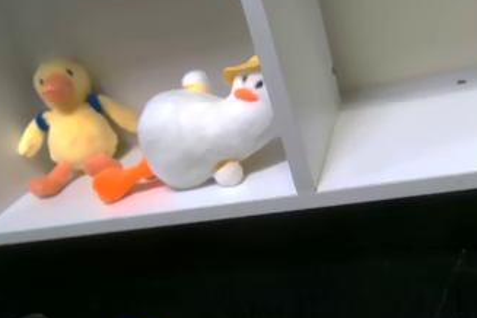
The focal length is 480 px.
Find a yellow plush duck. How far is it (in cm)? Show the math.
Pixel: (80, 134)
Endpoints: (31, 123), (118, 142)
Size in pixels = sqrt((118 - 31)^2 + (142 - 123)^2) = 89 px
True size: about 7.3 cm
Distance = focal length * true size / size in pixels = 480 * 7.3 / 89 = 39.4 cm
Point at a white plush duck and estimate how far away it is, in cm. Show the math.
Pixel: (204, 129)
Endpoints: (169, 90), (191, 185)
Size in pixels = sqrt((191 - 169)^2 + (185 - 90)^2) = 98 px
True size: about 6.6 cm
Distance = focal length * true size / size in pixels = 480 * 6.6 / 98 = 32.3 cm
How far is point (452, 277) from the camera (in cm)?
30.3
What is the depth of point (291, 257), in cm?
36.8
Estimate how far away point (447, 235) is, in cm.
33.5
